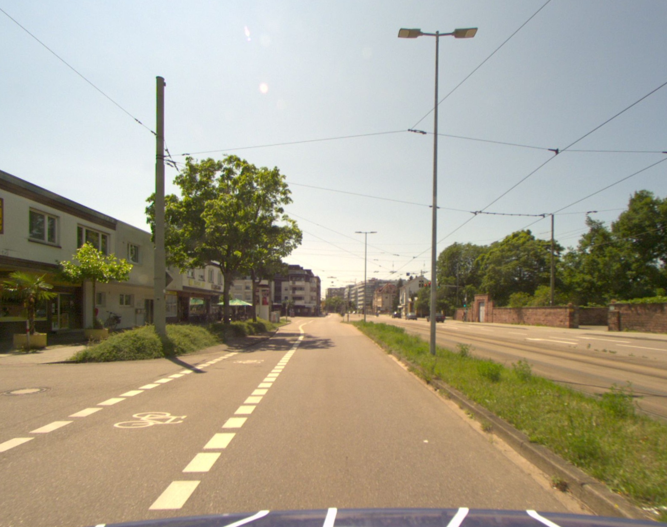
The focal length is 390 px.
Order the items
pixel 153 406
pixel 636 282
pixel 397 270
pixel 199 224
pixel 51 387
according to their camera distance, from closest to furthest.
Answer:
pixel 153 406 → pixel 51 387 → pixel 199 224 → pixel 397 270 → pixel 636 282

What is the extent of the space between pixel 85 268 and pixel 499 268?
53482mm

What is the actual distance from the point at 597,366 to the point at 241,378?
10.6 m

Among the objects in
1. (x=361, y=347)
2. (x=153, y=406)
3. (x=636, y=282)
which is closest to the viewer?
(x=153, y=406)

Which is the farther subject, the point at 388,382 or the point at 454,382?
the point at 388,382

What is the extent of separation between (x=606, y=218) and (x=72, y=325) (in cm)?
6049

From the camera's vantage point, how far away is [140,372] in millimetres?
10574

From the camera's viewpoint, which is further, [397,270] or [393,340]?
[397,270]

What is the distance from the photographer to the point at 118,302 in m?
26.8

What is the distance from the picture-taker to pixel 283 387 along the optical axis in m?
8.31

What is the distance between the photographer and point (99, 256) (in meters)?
18.7

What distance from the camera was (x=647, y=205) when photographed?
46104 mm

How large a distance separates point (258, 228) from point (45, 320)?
40.4 ft

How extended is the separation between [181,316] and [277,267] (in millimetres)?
15639

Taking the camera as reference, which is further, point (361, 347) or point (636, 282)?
point (636, 282)

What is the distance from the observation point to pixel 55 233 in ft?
62.0

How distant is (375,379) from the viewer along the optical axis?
877cm

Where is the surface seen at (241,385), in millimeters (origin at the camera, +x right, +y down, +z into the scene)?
(-2119, 2835, 8647)

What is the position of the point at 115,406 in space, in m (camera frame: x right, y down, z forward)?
(-3.89, 2.56, 6.62)

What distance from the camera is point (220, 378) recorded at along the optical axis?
31.5 feet

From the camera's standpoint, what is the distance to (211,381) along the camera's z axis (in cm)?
923

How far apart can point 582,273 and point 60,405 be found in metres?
59.6

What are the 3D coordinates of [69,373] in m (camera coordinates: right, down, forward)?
(-7.24, 3.01, 10.28)
